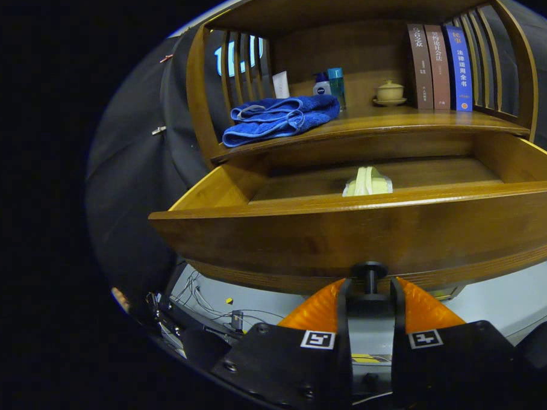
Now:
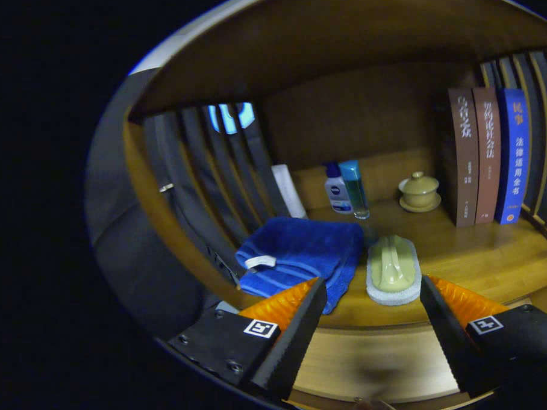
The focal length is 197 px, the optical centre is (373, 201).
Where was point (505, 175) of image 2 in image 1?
[452, 72]
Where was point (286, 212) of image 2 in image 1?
hidden
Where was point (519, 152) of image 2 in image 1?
[461, 58]
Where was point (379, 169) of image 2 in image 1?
[359, 81]
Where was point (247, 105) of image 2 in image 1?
[264, 40]
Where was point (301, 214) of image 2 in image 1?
hidden
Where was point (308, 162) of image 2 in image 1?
[303, 77]
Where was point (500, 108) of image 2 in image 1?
[444, 34]
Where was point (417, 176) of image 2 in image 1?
[388, 82]
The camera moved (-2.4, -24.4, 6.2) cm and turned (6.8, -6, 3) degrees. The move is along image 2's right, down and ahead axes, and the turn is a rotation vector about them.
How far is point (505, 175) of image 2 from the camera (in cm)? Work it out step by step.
Same point in image 1: (452, 72)
Lens distortion: too large to triangulate
Depth ≈ 26.6 cm
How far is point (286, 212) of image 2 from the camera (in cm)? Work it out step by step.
Same point in image 1: hidden, so can't triangulate
Depth ≈ 43.7 cm
